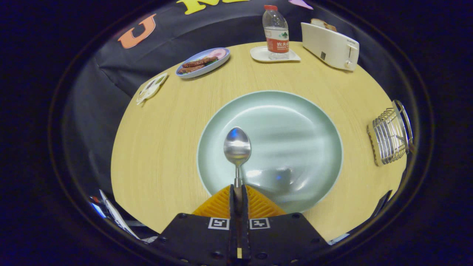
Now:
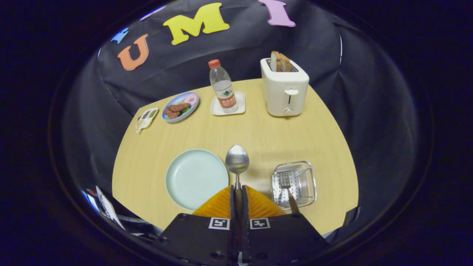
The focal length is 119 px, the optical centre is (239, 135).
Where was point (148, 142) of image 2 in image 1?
[156, 110]
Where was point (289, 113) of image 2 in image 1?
[345, 67]
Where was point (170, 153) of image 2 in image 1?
[199, 113]
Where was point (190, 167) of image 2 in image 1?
[251, 125]
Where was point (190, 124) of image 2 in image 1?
[226, 74]
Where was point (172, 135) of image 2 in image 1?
[196, 91]
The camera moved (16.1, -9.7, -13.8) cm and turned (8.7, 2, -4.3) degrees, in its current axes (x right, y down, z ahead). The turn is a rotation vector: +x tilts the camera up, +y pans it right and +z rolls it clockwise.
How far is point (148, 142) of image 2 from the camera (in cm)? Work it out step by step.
Match in image 1: (156, 110)
Lens distortion: too large to triangulate
Depth by eye ≈ 43.0 cm
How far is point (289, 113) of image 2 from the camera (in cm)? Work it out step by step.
Match in image 1: (345, 67)
Lens distortion: too large to triangulate
Depth by eye ≈ 34.6 cm
